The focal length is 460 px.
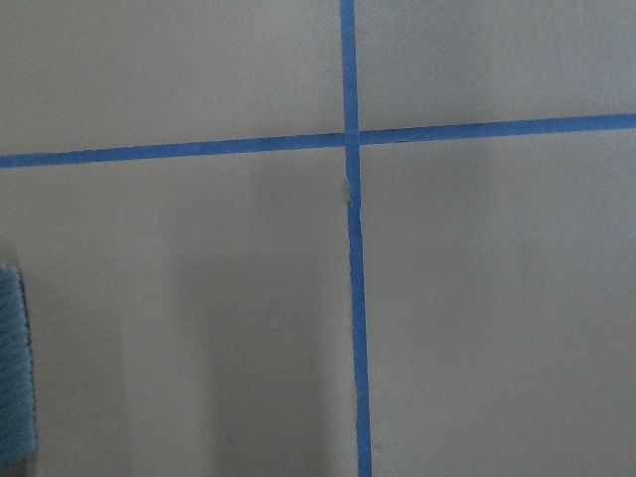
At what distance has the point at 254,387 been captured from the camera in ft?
1.100

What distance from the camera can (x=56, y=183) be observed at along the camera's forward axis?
13.88 inches

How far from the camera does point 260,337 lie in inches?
13.19

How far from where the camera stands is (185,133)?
1.120 feet

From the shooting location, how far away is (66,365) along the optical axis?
0.352 meters

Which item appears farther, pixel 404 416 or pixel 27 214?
pixel 27 214

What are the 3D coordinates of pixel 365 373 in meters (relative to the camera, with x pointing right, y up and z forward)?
(0.033, -0.097, 0.327)

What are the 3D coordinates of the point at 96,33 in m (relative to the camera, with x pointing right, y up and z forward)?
(-0.169, 0.155, 0.349)

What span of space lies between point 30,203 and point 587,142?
16.14 inches

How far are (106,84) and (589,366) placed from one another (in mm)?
401

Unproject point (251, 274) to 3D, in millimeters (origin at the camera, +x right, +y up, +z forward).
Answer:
(-49, -28, 336)

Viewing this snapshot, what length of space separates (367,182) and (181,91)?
0.504 ft

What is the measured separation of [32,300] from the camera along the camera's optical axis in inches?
13.97

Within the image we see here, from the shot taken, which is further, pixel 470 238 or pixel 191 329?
pixel 191 329

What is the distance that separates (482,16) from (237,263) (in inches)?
9.68

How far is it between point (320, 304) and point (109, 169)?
18.9cm

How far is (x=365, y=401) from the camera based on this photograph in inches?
12.85

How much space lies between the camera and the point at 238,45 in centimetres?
33.7

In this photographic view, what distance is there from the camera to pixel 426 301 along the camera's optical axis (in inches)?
12.69

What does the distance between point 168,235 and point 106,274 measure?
5.7 centimetres

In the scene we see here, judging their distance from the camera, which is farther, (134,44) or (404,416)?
(134,44)
